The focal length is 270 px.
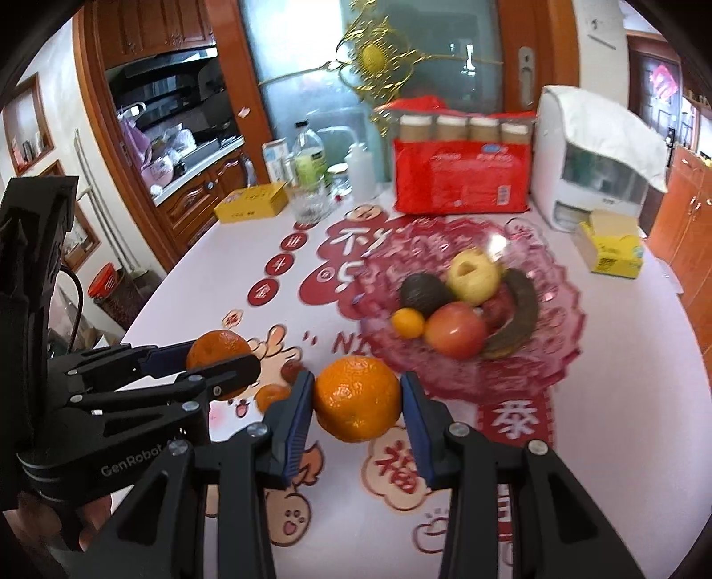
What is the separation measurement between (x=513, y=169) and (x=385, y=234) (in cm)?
29.3

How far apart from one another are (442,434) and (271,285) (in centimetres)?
40.4

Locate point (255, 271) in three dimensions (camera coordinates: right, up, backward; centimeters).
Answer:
(-18.5, 6.4, -46.9)

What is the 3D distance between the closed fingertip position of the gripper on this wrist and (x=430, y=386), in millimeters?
106

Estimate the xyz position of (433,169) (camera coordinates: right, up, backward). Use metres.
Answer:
(0.137, 0.245, -0.431)

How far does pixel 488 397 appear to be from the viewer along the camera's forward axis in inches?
7.70

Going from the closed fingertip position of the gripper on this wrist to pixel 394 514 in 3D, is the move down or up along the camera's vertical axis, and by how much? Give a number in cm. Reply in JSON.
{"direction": "down", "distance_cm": 15.8}

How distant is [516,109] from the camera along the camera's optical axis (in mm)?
417

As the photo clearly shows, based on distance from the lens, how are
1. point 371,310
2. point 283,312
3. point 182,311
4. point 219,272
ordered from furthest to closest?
point 219,272, point 182,311, point 283,312, point 371,310

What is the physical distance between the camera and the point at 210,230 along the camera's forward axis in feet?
2.062

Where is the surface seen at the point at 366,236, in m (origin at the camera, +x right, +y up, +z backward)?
(0.017, 0.128, -0.485)

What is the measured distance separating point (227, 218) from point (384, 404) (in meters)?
0.678

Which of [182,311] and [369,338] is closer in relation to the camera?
[369,338]

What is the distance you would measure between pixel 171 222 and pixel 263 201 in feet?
3.231

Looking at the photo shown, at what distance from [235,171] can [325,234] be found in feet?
5.033

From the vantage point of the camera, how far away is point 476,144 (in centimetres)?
38.9

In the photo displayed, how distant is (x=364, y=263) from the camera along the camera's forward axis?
0.328 m

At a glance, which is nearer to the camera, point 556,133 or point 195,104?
point 556,133

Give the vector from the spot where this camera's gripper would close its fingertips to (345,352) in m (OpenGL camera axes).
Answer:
(-0.015, -0.020, -0.200)

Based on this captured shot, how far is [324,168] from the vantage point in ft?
1.915

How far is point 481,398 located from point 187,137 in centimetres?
192.8

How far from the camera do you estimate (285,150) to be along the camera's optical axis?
623mm

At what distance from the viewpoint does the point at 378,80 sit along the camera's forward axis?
46.4cm

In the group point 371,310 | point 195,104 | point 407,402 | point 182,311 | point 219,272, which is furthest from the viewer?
point 195,104

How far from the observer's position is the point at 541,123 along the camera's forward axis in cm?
35.4

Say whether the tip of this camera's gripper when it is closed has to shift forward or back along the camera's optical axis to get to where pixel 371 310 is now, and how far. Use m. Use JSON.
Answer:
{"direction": "forward", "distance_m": 0.165}

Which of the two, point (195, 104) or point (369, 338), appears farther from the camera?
point (195, 104)
